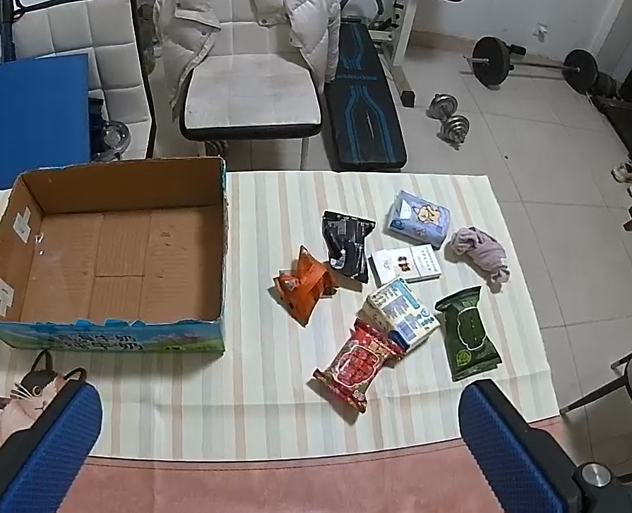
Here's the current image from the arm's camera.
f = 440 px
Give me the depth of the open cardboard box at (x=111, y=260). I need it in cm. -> 56.2cm
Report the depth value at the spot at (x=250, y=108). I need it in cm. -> 121.6cm
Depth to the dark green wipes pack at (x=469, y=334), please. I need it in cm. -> 59.0cm
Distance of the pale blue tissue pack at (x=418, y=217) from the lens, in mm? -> 674mm
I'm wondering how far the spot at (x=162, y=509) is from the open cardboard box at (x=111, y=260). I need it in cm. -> 34.6cm
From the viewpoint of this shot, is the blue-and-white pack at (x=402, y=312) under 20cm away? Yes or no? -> no
